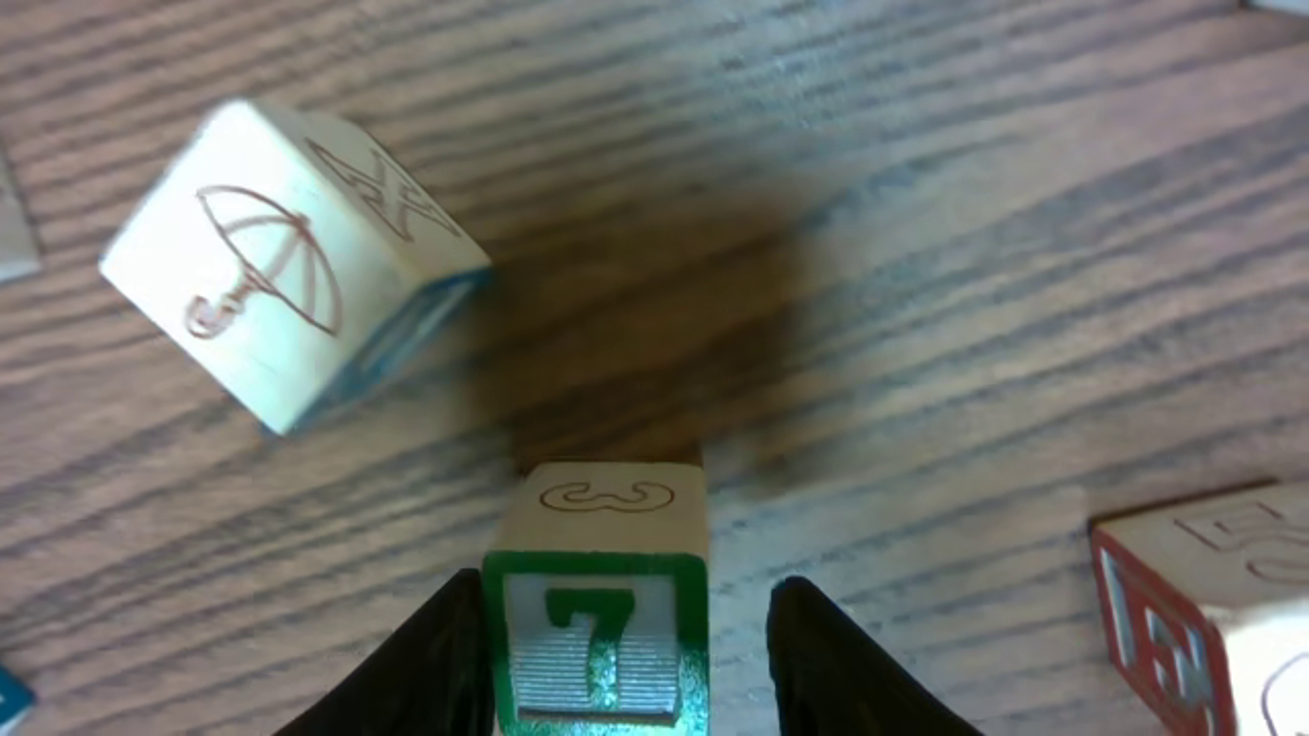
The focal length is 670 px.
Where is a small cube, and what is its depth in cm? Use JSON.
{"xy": [598, 559], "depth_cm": 8.5}
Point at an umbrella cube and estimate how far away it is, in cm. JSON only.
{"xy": [289, 254], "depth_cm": 7.9}
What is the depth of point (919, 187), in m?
0.10
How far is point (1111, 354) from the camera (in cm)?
10.4
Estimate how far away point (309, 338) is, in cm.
8.1
